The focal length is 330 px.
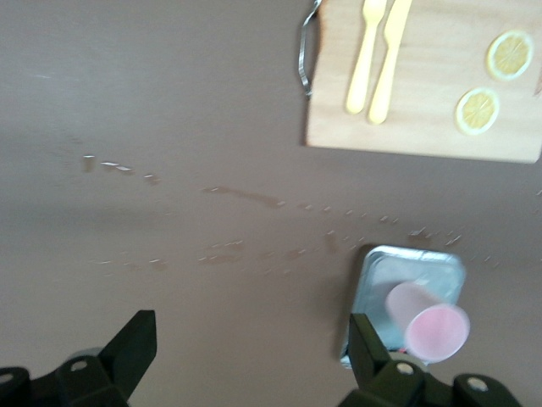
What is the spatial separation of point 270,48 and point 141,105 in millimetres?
177

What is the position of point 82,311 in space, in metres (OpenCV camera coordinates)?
(-0.279, 0.152, 0.475)

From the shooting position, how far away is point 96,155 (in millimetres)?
422

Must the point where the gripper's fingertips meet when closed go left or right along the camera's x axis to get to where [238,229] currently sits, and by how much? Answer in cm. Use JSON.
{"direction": "left", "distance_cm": 3.9}

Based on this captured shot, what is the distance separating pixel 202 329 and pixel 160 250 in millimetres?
140

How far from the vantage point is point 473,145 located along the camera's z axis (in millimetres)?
450

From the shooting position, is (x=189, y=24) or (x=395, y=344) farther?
(x=395, y=344)

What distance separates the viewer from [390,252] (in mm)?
461

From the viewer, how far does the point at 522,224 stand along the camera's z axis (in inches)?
19.64

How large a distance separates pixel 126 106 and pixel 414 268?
0.44m

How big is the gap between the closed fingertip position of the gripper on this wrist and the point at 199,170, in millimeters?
309

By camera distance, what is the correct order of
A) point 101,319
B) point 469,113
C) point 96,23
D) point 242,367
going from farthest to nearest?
point 242,367 → point 101,319 → point 469,113 → point 96,23

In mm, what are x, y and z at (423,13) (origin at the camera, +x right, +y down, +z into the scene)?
(184, -236, 397)

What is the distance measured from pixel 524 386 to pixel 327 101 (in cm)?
61.3

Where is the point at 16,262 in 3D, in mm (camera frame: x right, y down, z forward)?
(-354, 76, 448)

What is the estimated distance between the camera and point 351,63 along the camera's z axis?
40.3 cm

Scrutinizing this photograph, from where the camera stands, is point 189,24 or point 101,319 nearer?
point 189,24

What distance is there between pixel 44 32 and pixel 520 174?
65.8 centimetres

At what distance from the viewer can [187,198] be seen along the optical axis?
1.465 ft

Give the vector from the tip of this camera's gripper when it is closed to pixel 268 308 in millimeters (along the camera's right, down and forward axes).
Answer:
(3, 91, 335)

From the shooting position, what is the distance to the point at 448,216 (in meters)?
0.48

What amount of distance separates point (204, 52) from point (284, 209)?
22.6 centimetres

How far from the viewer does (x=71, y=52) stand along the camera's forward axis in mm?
390

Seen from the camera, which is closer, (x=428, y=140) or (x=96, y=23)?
(x=96, y=23)

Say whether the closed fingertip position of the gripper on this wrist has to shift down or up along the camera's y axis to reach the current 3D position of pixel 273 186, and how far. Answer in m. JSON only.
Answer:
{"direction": "up", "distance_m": 0.091}

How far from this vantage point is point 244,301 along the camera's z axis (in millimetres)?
493

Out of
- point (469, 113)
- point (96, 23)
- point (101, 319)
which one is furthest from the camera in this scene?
point (101, 319)
